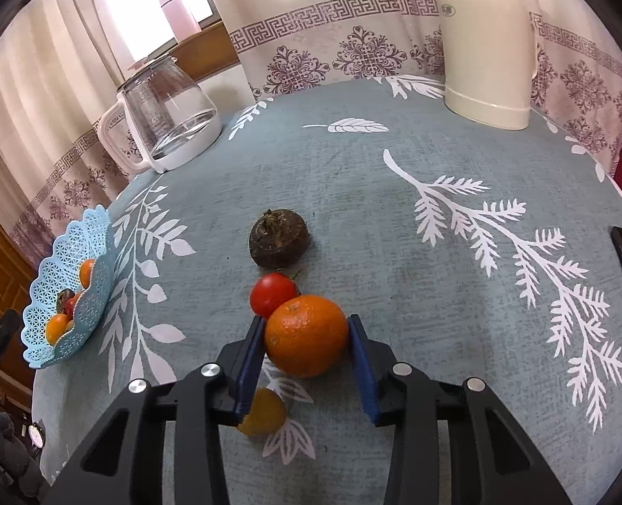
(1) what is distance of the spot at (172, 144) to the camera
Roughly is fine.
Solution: 14in
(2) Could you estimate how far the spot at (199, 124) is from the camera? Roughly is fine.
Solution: 15in
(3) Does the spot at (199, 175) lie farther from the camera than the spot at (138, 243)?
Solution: yes
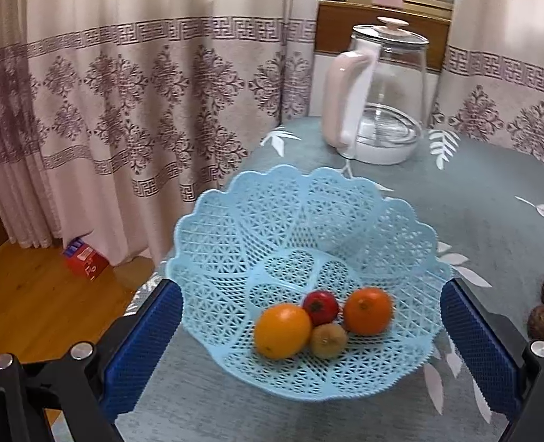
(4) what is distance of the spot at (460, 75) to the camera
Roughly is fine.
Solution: 19in
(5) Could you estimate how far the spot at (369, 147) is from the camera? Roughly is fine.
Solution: 17in
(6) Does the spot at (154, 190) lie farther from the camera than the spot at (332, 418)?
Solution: yes
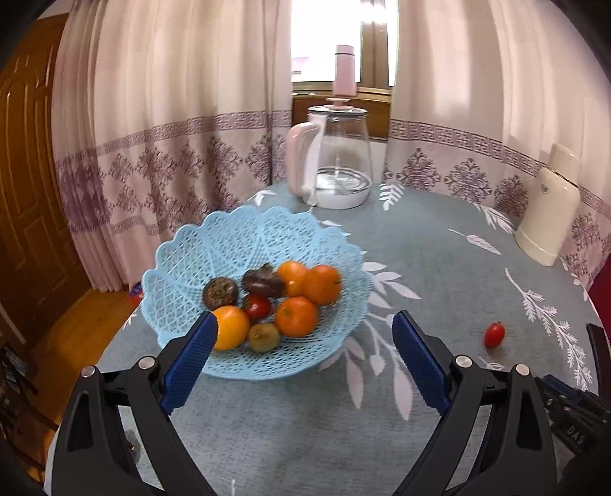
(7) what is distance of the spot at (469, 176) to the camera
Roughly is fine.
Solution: 20in
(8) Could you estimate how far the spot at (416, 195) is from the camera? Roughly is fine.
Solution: 19in
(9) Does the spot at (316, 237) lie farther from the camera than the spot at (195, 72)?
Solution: no
